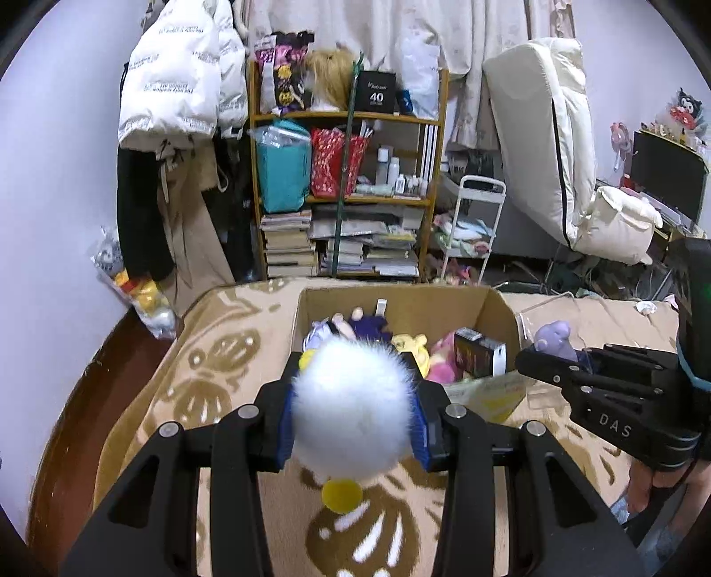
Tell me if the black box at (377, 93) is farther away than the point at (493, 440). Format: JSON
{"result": true}
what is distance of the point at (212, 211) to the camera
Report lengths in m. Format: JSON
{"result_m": 0.934}
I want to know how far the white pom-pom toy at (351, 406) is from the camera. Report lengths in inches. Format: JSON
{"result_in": 3.2}
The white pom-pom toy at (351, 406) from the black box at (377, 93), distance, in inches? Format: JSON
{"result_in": 39.3}
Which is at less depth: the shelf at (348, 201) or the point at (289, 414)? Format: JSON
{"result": "point at (289, 414)"}
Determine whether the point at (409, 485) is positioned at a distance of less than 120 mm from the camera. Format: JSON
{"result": false}
